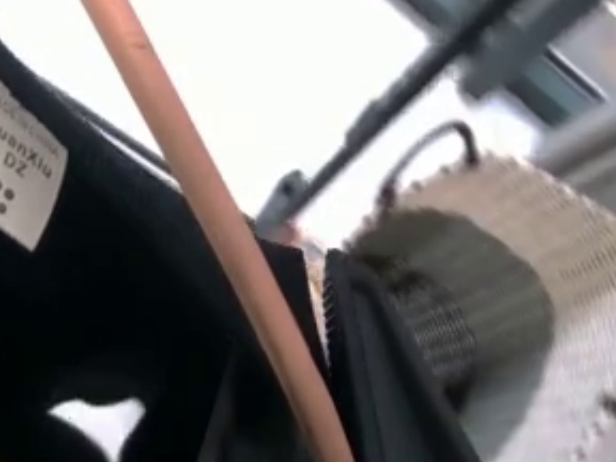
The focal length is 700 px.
The point at (512, 270) has a depth from the camera of 101.3 centimetres.
The direct distance between the point at (570, 43) and the point at (512, 270) works out to 59.7 centimetres.
Looking at the point at (570, 43) and the point at (58, 50), what sits nearer the lens is the point at (58, 50).
Relative to the camera, the point at (289, 45) sits at a depth of 125.9 centimetres.
The z-distance from the camera to the point at (315, 140) is 123.2 centimetres.
